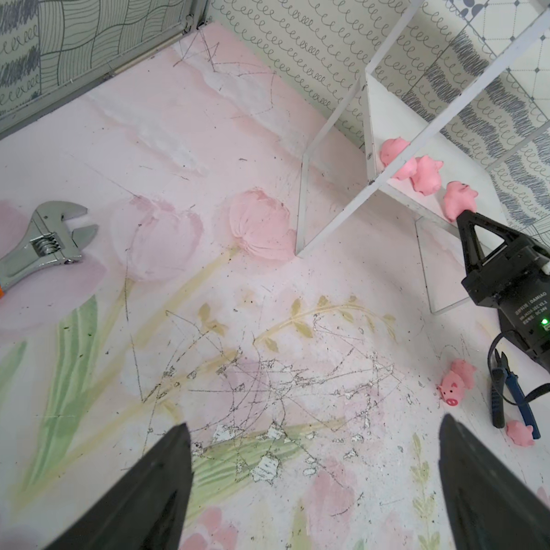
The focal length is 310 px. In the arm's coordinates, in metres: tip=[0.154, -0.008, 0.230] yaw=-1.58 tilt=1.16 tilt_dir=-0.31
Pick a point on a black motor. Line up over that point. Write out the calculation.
Black motor: pixel (538, 310)
Where the gripper would land: (160, 472)
Error right in the image ~ 0.230 m
Error up in the image ~ 0.108 m
Image right, in the arm's axes = (cos(yaw), sin(yaw)) = (cos(-1.58), sin(-1.58)) = (-0.009, -1.000)
Image up, in the arm's axes = (-sin(yaw), cos(yaw)) = (1.000, -0.009)
Move = error right * image right + error up * image up = 0.230 * (-0.009, -1.000) + 0.108 * (1.000, -0.009) = (0.106, -0.231) m
Goal = tip + move = (0.154, -0.008) + (0.106, -0.231) = (0.260, -0.239) m
Distance to move = sqrt(0.106**2 + (-0.231)**2) = 0.254 m
Lined up to begin with (within 0.02 m)? 0.254 >= 0.02, so no
